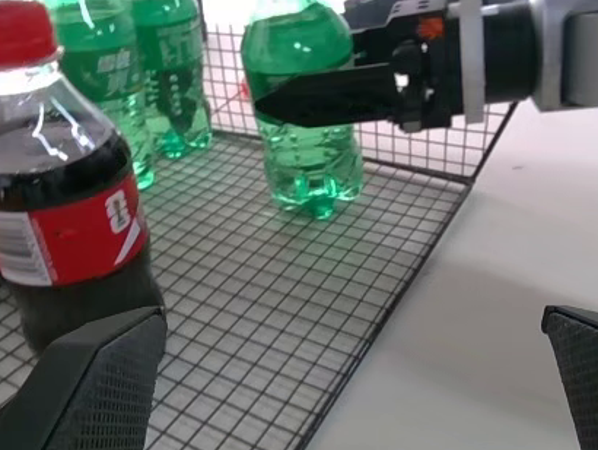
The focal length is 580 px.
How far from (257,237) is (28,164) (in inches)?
6.81

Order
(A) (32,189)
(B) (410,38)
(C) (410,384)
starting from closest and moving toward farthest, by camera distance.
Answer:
(A) (32,189) → (C) (410,384) → (B) (410,38)

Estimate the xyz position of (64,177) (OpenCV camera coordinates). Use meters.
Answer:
(-0.081, -0.016, 0.200)

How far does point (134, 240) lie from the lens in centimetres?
22.8

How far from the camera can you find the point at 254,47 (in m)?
0.31

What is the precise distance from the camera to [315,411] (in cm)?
24.0

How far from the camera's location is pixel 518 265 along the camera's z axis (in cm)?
31.9

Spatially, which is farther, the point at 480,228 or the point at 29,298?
the point at 480,228

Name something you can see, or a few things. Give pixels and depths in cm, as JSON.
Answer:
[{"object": "green soda bottle", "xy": [296, 43], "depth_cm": 30.1}]

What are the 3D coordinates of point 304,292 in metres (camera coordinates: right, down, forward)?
(0.003, 0.037, 0.307)

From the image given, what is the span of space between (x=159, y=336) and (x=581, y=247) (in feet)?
0.98

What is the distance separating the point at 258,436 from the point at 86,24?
24.5 cm

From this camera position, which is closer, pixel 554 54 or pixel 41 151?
pixel 41 151

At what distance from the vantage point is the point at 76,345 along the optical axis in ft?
0.25

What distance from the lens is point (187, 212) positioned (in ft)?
1.25

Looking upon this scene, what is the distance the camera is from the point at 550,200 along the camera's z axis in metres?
0.38

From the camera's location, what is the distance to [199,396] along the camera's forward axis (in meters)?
0.25

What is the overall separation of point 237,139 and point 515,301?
0.26 m
